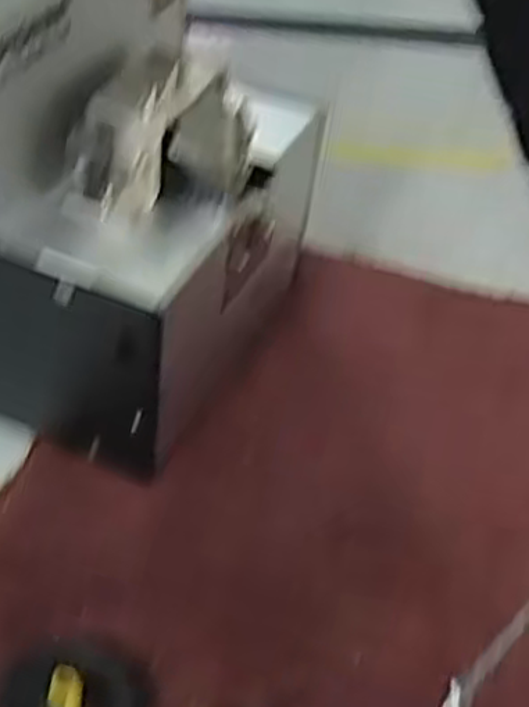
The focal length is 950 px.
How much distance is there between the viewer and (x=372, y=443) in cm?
33.0

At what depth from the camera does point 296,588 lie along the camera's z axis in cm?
28.0

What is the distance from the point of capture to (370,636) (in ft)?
0.892

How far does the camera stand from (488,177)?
49.6cm

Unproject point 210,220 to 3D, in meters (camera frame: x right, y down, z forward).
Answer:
(-0.017, -0.039, 0.295)

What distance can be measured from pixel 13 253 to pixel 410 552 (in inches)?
5.95

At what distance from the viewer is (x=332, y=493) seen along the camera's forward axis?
309 millimetres

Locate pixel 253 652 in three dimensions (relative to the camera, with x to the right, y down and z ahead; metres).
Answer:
(-0.003, 0.086, 0.263)

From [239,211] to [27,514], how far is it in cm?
11.4

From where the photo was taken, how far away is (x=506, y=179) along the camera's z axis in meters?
0.498

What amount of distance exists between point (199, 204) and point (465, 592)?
14.3 cm

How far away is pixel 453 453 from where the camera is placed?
1.094 feet

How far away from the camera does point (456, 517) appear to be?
31.1cm

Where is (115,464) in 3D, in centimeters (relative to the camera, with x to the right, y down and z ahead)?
(-4.8, 3.7, 30.3)

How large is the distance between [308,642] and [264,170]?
152 millimetres

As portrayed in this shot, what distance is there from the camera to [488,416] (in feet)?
1.138
